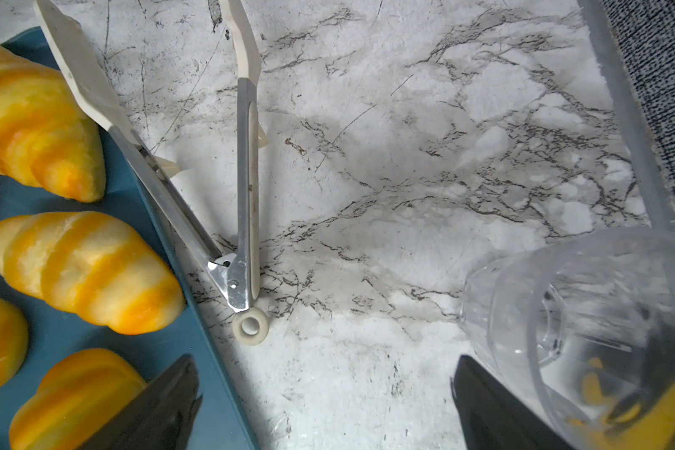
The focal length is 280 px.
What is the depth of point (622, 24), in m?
0.25
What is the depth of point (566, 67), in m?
0.21
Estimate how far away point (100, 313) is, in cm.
16.8
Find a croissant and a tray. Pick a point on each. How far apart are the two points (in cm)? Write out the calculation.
Croissant: pixel (27, 134), depth ≈ 18.1 cm
Tray: pixel (187, 334), depth ≈ 18.9 cm
Offset across the image ≈ 15.8 cm
Depth offset = 18.9 − 18.1 = 0.8 cm
Distance = √(offset across the image² + depth offset²) = √(15.8² + 0.8²) = 15.8 cm
